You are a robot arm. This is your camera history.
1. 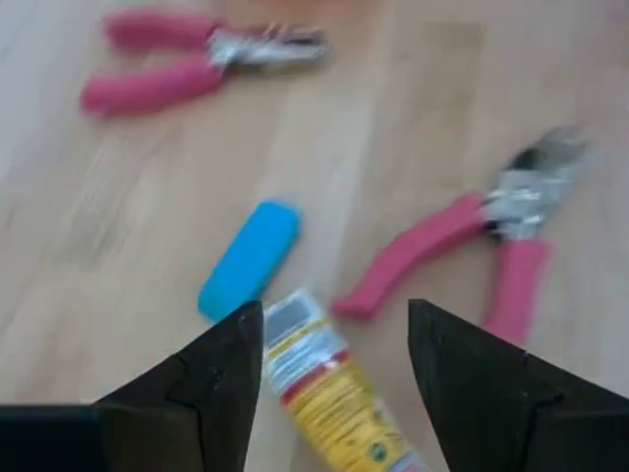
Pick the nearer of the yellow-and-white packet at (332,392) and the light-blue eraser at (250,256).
yellow-and-white packet

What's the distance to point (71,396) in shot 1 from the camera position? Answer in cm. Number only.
16.6

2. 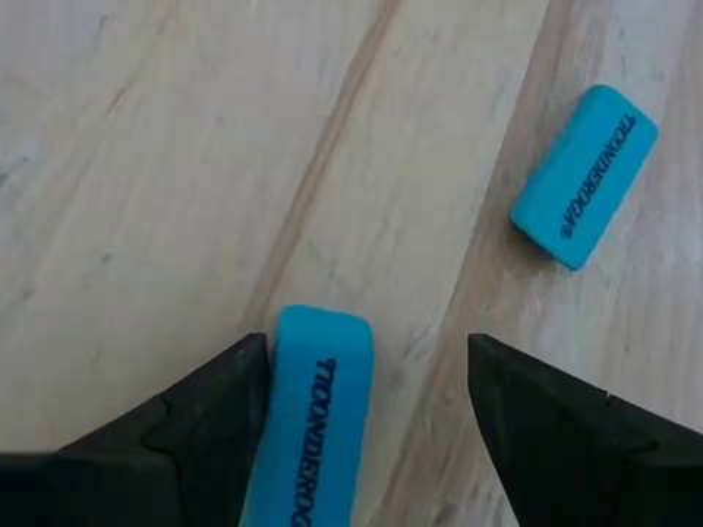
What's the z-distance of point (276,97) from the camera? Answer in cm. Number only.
11.4

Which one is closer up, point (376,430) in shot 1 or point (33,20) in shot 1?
point (376,430) in shot 1

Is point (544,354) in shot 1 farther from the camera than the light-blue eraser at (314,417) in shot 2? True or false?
true

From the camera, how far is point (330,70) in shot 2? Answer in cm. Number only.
11.8

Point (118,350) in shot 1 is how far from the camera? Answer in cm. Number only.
17.2

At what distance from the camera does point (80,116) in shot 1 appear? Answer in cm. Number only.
22.5

